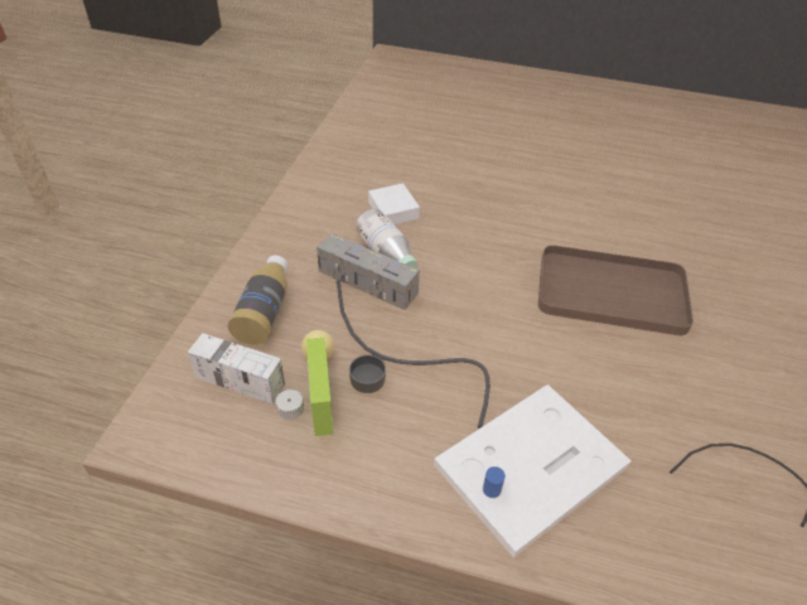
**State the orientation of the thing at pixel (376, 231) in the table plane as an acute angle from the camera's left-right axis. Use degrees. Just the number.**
60

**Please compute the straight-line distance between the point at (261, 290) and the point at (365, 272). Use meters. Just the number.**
0.148

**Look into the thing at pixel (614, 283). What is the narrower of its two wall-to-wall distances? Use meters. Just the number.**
0.133

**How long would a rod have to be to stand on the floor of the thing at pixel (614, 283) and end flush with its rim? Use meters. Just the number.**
0.016

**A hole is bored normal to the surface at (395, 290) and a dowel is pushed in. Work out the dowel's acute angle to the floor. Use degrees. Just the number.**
0

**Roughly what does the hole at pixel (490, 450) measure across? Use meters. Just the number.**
0.013

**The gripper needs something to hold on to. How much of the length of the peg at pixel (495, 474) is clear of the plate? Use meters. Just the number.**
0.032

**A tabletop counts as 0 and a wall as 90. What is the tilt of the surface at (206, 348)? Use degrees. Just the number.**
0

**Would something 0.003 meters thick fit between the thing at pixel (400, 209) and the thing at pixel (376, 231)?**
Yep.

